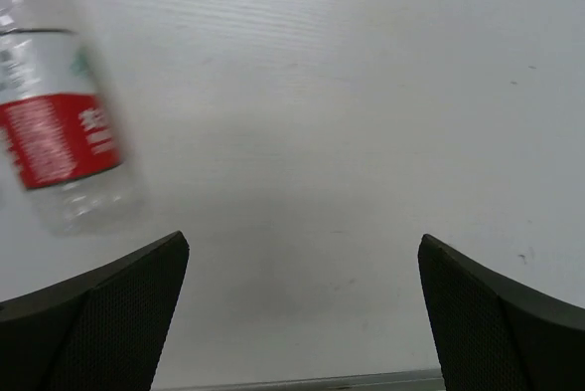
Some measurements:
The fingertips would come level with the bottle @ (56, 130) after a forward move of 4 in.
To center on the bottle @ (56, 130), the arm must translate left.
